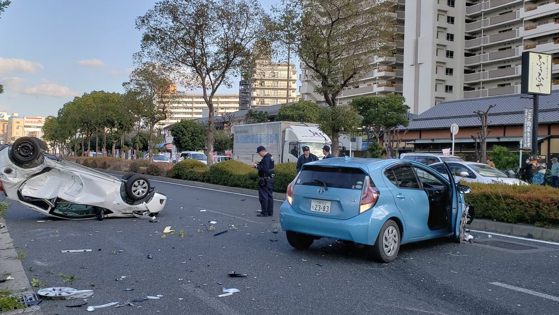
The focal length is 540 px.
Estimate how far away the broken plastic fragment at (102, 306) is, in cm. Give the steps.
Opposite edges: (86, 309), (118, 304)
Actual span ≈ 32.1 cm
Span in pixels = sqrt((118 - 86)^2 + (309 - 304)^2) = 32 px
Depth = focal length * actual span / span in pixels = 540 * 32.1 / 32 = 541.7 cm
